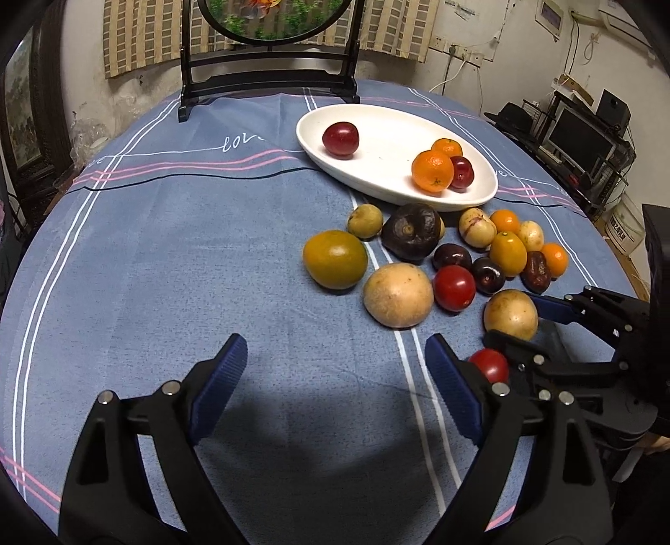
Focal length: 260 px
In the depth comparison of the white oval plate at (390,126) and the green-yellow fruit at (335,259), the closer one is the green-yellow fruit.
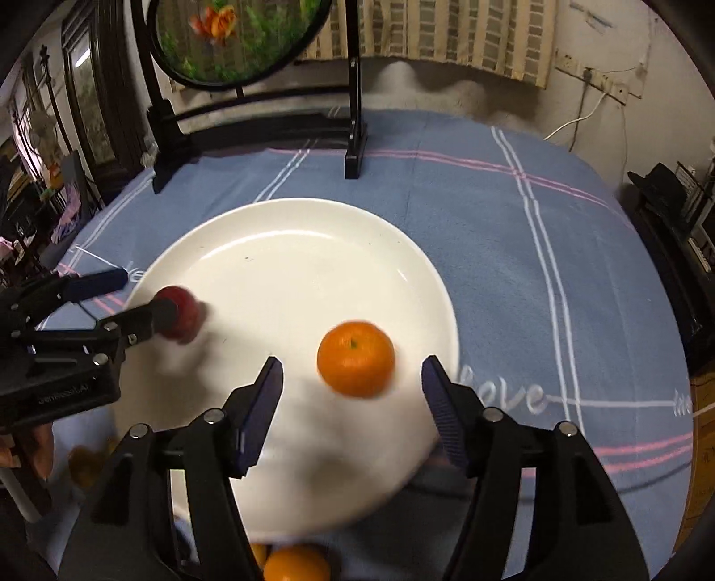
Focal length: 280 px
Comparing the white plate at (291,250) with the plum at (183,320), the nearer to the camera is the plum.
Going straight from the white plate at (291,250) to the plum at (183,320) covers 4.2 inches.
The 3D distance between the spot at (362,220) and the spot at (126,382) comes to 9.1 inches.
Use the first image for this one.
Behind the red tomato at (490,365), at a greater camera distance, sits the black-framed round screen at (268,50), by 9.5 inches.
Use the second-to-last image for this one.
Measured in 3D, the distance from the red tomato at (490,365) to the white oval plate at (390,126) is 14.1 inches.
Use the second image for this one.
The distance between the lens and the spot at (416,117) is 16.5 inches.
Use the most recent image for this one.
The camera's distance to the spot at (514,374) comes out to 6.2 inches.
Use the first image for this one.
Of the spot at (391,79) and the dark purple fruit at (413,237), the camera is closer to the dark purple fruit at (413,237).
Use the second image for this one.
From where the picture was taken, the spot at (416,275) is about 7.3 inches away.
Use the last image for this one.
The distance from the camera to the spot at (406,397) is 6.0 inches.
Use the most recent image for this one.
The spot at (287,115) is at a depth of 13.0 inches.
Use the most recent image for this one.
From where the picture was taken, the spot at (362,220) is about 8.4 inches away.
